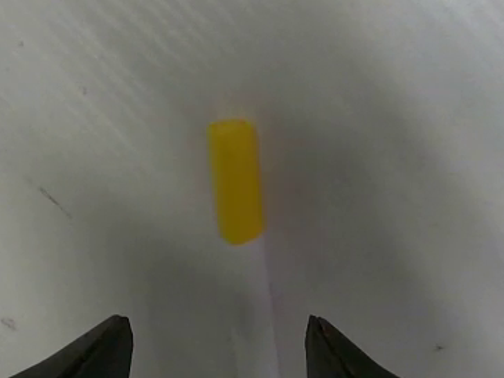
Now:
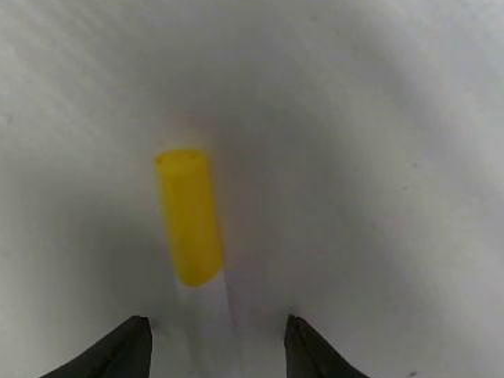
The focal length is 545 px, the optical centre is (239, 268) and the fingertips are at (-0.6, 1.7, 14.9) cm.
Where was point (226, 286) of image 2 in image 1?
[265, 256]
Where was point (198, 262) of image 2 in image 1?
[241, 222]
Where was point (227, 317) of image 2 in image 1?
[265, 285]
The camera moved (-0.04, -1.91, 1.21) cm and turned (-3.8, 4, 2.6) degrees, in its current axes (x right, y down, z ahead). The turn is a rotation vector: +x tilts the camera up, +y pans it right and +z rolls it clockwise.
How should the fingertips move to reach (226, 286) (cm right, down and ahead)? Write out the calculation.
Same point in image 1: (265, 256)
Lens distortion: small
With the camera's turn undone = (265, 256) rotated by (3.8, -4, -2.6) degrees = (226, 219)
Disparity in y = 219 - 286 = -67 px
Pixels from centre = 219 - 268 = -49 px
Depth = (focal length * move down - pixels from centre * move ahead) / disparity = (545 * (-1.91) - (-49) * 1.21) / (-67) = (-1040.95 - (-59.29)) / (-67) = -981.66 / (-67) = 14.7 cm
Right of the camera = (x - centre x) * depth / focal length = (226 - 239) * 14.7 / 545 = -0.4 cm
Down from the camera = (y - centre y) * depth / focal length = (286 - 268) * 14.7 / 545 = 0.5 cm
Offset = (right, down, depth) - fingertips = (-0.4, 0.5, 14.7) - (-0.6, 1.7, 14.9) = (0.2, -1.2, -0.2) cm
If I closed now, would that point be between the fingertips? maybe
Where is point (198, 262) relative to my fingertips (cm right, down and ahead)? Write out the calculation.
Same point in image 1: (241, 222)
Lens distortion: small
With the camera's turn undone = (241, 222) rotated by (3.8, -4, -2.6) degrees = (200, 186)
Disparity in y = 186 - 262 = -76 px
Pixels from centre = 186 - 268 = -82 px
Depth = (focal length * move down - pixels from centre * move ahead) / disparity = (545 * (-1.91) - (-82) * 1.21) / (-76) = (-1040.95 - (-99.22)) / (-76) = -941.73 / (-76) = 12.4 cm
Right of the camera = (x - centre x) * depth / focal length = (198 - 239) * 12.4 / 545 = -0.9 cm
Down from the camera = (y - centre y) * depth / focal length = (262 - 268) * 12.4 / 545 = -0.1 cm
Offset = (right, down, depth) - fingertips = (-0.9, -0.1, 12.4) - (-0.6, 1.7, 14.9) = (-0.3, -1.8, -2.5) cm
If I closed now, would that point be between the fingertips? no
